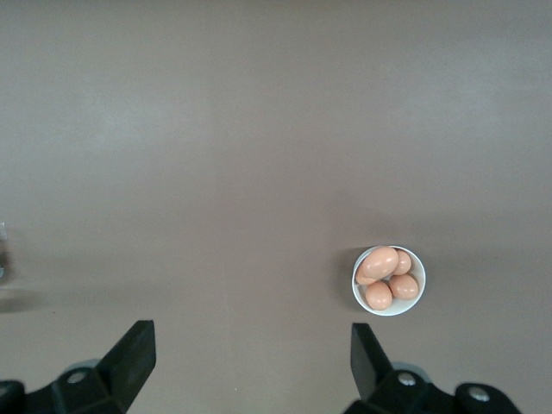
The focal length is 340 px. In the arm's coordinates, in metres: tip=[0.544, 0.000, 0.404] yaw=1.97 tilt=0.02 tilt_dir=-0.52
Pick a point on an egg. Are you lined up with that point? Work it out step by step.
Egg: pixel (403, 285)
Going straight down, the gripper lands at: (273, 212)
Gap right in the image ≈ 0.208 m
Gap up in the image ≈ -0.116 m
Image right, in the arm's axes = (cos(yaw), sin(yaw)) = (cos(1.97), sin(1.97)) = (-0.389, 0.921)
Image up, in the arm's axes = (-sin(yaw), cos(yaw)) = (-0.921, -0.389)
Move = gap right × image right + gap up × image up = 0.208 × (-0.389, 0.921) + (-0.116) × (-0.921, -0.389) = (0.026, 0.237) m
New position = tip + move = (0.544, 0.000) + (0.026, 0.237) = (0.570, 0.237) m
Distance to move = √(0.026² + 0.237²) = 0.238 m
Lined up (within 0.02 m)? 0.238 ≥ 0.02, so no
